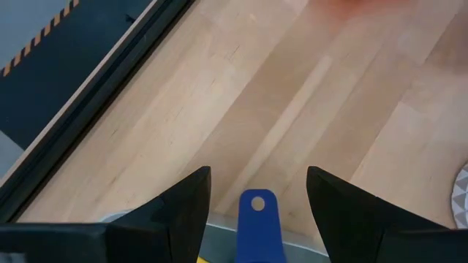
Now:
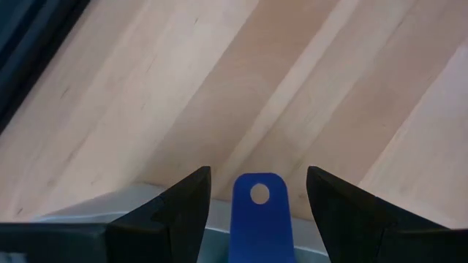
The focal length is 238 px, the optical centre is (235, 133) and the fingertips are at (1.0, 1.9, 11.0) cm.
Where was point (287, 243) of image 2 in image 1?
[277, 240]
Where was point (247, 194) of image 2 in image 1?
[249, 203]
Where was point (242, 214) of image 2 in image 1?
[246, 218]
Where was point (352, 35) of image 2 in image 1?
[323, 93]
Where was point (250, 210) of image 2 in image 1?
[251, 216]
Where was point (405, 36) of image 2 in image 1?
[360, 94]
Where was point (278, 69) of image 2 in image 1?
[271, 116]
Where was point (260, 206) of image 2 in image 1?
[258, 212]
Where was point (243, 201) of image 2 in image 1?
[246, 209]
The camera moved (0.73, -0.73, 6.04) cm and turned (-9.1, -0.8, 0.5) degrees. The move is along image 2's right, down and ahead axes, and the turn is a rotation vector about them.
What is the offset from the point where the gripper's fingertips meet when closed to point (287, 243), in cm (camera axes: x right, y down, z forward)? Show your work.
Match in image 1: (277, 240)
Lens distortion: small
With the camera's turn undone = (277, 240) rotated by (9.1, 0.8, -0.5) degrees = (279, 197)
Disparity in y = 197 − 243 = -46 px
Pixels from centre = 197 − 133 = 64 px
Depth = (focal length × move down − pixels from centre × move ahead) / disparity = (238 × (-0.73) − 64 × 6.04) / (-46) = (-173.74 − 386.56) / (-46) = -560.3 / (-46) = 12.2 cm
Right of the camera = (x − centre x) × depth / focal length = (287 − 235) × 12.2 / 238 = 2.7 cm
Down from the camera = (y − centre y) × depth / focal length = (243 − 133) × 12.2 / 238 = 5.6 cm
From the fingertips = (right, down, depth) − fingertips = (2.7, 5.6, 12.2) − (1.0, 1.9, 11.0) = (1.7, 3.7, 1.2) cm
Between the fingers? no
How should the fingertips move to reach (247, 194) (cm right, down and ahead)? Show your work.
Match in image 1: (249, 203)
Lens distortion: small
With the camera's turn undone = (249, 203) rotated by (9.1, 0.8, -0.5) degrees = (252, 163)
Disparity in y = 163 − 194 = -31 px
Pixels from centre = 163 − 133 = 30 px
Depth = (focal length × move down − pixels from centre × move ahead) / disparity = (238 × (-0.73) − 30 × 6.04) / (-31) = (-173.74 − 181.2) / (-31) = -354.94 / (-31) = 11.4 cm
Right of the camera = (x − centre x) × depth / focal length = (247 − 235) × 11.4 / 238 = 0.6 cm
Down from the camera = (y − centre y) × depth / focal length = (194 − 133) × 11.4 / 238 = 2.9 cm
From the fingertips = (right, down, depth) − fingertips = (0.6, 2.9, 11.4) − (1.0, 1.9, 11.0) = (-0.4, 1.0, 0.4) cm
Between the fingers? maybe
